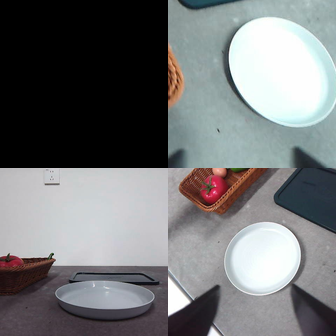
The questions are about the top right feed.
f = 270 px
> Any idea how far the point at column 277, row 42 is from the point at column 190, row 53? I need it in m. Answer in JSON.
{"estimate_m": 0.150}
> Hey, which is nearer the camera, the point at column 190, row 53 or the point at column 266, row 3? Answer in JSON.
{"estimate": "point at column 190, row 53"}
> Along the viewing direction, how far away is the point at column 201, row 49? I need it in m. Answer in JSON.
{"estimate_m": 0.394}
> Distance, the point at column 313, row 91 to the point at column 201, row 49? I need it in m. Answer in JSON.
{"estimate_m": 0.189}
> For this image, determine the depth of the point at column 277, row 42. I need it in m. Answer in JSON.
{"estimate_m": 0.451}
